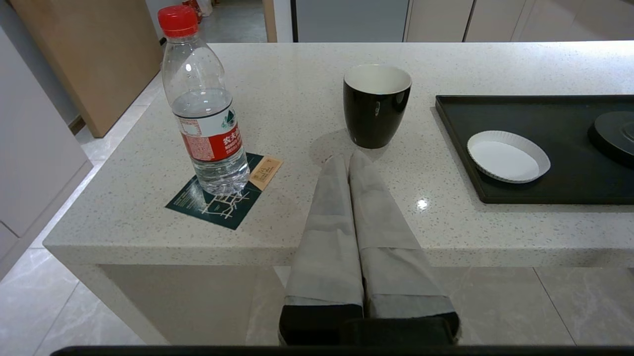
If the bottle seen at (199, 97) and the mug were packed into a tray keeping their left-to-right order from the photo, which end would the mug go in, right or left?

right

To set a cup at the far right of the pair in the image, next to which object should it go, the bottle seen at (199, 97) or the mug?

the mug

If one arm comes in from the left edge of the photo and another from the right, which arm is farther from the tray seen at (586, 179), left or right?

left

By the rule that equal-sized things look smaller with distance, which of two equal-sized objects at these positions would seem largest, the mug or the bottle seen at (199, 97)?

the bottle

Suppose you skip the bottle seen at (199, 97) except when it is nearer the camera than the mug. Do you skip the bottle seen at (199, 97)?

no

